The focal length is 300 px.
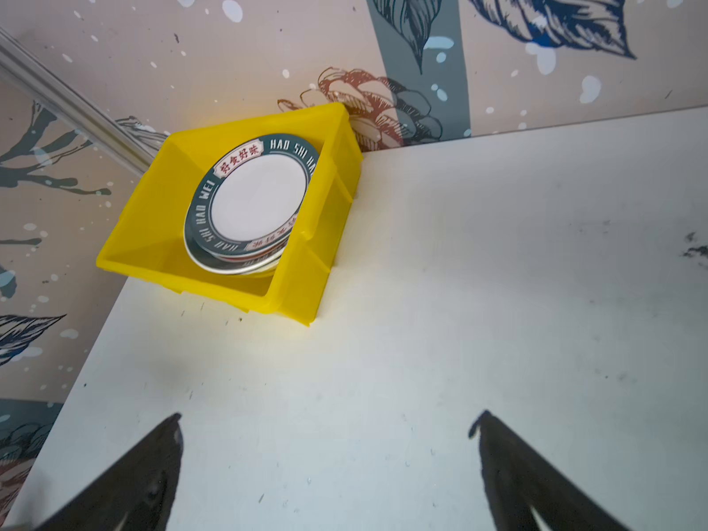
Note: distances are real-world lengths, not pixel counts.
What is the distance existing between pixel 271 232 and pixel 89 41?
39.7cm

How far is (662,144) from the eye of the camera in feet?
0.97

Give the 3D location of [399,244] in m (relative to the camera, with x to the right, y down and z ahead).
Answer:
(0.052, -0.023, 0.356)

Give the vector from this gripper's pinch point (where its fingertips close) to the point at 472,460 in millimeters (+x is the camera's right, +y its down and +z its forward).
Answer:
(103, 98, 156)

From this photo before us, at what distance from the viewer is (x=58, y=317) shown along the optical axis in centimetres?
50.7

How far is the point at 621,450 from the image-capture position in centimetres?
22.4

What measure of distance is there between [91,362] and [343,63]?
60.0 centimetres

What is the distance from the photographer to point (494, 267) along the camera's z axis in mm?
306

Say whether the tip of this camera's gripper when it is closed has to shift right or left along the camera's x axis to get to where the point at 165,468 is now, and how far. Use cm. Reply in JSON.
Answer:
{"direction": "left", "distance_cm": 4.4}

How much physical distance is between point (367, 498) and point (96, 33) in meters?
0.63

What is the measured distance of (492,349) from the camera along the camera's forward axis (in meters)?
0.28

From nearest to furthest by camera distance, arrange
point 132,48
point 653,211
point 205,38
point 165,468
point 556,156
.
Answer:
1. point 165,468
2. point 653,211
3. point 556,156
4. point 205,38
5. point 132,48

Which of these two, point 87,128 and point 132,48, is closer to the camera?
point 132,48

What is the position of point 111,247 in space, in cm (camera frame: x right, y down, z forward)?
(-37.4, -2.7, 43.0)

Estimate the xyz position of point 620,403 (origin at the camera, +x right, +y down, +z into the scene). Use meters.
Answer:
(0.193, 0.094, 0.234)

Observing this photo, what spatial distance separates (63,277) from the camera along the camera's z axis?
1.670ft

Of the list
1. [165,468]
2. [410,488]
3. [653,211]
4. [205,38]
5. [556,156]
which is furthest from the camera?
[205,38]

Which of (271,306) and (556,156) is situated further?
(556,156)

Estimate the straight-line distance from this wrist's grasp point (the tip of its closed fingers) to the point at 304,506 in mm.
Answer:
249

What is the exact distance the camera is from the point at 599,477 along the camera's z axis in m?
0.22

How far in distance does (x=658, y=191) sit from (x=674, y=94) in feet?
0.34

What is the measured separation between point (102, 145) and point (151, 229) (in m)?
0.23

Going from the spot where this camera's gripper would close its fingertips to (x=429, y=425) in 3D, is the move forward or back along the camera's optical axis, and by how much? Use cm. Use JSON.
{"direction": "forward", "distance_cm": 17.6}

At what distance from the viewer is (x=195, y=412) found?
0.36 meters

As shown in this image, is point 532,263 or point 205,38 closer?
point 532,263

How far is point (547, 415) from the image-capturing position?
0.25 meters

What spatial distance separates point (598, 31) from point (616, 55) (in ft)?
0.10
